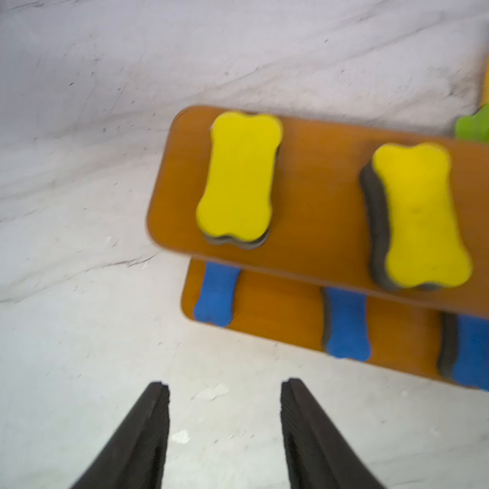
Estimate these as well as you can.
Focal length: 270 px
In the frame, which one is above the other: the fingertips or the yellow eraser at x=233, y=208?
the yellow eraser at x=233, y=208
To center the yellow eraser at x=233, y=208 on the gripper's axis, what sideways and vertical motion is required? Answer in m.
right: 0.005m and up: 0.036m
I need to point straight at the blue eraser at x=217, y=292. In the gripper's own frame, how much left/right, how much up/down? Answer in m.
left: 0.007m and down: 0.074m
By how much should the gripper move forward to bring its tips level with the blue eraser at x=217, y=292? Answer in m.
0.154m
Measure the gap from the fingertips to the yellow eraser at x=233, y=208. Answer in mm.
84mm
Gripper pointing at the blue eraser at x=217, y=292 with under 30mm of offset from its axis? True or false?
false
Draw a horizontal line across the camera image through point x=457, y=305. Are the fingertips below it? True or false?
true
